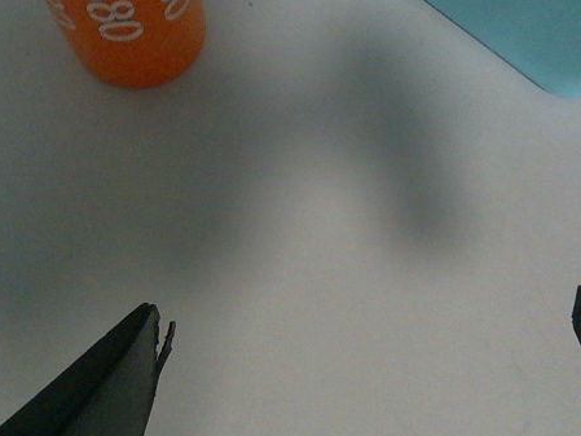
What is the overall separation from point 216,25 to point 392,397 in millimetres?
143

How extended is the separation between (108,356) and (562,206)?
16.3 cm

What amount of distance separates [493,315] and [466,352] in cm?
1.6

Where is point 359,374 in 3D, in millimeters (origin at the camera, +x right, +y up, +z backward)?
(22, -49, -163)

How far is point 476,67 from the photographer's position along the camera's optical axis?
192 millimetres

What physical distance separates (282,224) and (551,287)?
9.5cm

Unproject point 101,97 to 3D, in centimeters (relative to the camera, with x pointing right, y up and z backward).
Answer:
(-6.5, 4.1, -17.7)

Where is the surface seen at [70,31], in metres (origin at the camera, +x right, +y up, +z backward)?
(-0.064, 0.055, -0.149)

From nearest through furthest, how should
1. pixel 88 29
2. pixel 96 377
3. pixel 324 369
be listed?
pixel 96 377
pixel 88 29
pixel 324 369

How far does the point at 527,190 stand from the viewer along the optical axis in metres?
0.18

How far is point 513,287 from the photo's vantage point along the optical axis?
17.4cm

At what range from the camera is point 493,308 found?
0.563ft

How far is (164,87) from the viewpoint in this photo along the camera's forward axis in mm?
179

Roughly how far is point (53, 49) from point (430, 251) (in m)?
0.15

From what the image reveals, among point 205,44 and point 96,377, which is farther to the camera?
point 205,44

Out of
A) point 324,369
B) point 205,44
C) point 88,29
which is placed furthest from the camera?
point 205,44

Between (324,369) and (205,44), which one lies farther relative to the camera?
(205,44)

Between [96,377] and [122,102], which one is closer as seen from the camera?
[96,377]

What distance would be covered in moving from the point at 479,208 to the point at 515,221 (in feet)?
0.04

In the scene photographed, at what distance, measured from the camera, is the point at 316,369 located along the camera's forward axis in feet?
0.53

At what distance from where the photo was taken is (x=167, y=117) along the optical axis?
6.96 inches

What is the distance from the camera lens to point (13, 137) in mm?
172

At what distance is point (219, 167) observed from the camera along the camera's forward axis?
0.572 feet
